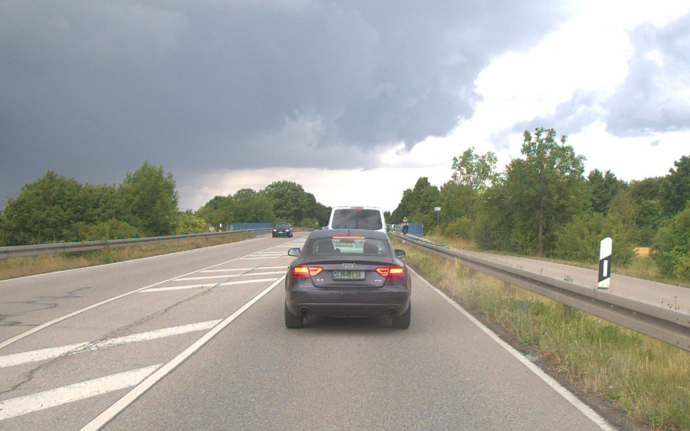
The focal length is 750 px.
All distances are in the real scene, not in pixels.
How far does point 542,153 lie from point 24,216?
30539mm

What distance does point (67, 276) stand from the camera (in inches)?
836

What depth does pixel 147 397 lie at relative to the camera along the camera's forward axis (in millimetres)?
6726

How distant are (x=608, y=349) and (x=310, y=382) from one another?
3159 millimetres

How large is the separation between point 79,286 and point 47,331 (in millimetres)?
7683

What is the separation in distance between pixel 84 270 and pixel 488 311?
15291mm

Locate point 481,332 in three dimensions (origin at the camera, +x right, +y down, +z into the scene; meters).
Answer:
(1.91, 1.57, 10.50)

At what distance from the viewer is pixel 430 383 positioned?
7.22 m

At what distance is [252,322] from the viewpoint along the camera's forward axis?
463 inches

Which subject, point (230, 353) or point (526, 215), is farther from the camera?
point (526, 215)

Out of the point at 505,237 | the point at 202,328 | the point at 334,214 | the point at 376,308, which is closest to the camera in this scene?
the point at 376,308

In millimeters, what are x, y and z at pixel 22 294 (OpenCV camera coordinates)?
(-6677, 1558, 16051)

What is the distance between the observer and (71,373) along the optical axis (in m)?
7.73

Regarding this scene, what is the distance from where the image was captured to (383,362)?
27.1 feet

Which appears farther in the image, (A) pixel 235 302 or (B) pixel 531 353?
(A) pixel 235 302

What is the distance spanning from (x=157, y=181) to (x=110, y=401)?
148 feet

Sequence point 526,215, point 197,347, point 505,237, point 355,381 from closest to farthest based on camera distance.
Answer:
point 355,381, point 197,347, point 526,215, point 505,237

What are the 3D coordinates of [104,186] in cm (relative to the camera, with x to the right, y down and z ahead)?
(-1512, -174, 4847)

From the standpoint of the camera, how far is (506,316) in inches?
436

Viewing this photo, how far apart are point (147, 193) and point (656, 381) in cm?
4677

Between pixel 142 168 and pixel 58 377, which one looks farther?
pixel 142 168

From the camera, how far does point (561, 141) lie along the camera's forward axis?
35502 millimetres

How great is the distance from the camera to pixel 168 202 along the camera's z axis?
49785 mm
